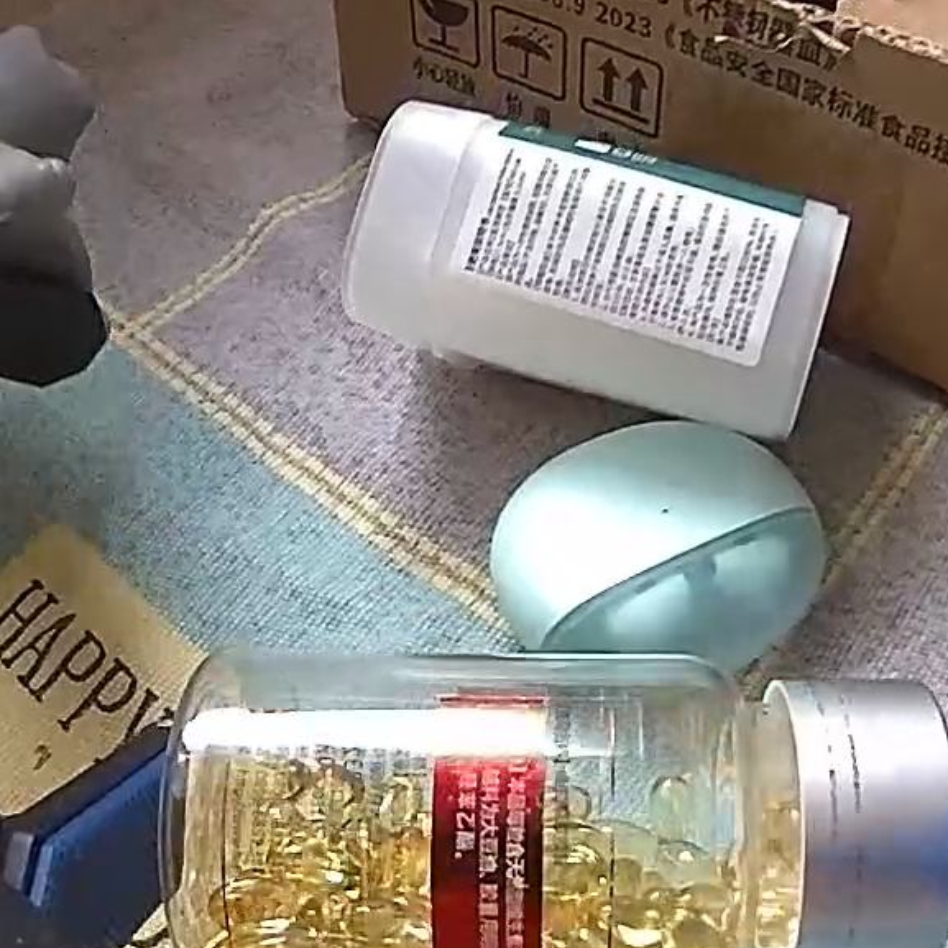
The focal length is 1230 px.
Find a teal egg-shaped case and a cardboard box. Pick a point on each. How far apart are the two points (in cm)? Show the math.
Teal egg-shaped case: at (656, 534), depth ≈ 20.7 cm
Cardboard box: at (935, 194), depth ≈ 22.2 cm
Offset across the image ≈ 8.4 cm
Depth offset = 22.2 - 20.7 = 1.5 cm
Total distance = √(offset across the image² + depth offset²) = √(8.4² + 1.5²) = 8.5 cm
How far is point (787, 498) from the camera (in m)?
0.21
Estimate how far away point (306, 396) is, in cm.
25.4
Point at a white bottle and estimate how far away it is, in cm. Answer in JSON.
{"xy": [590, 260], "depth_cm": 20.1}
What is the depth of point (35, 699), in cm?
20.6
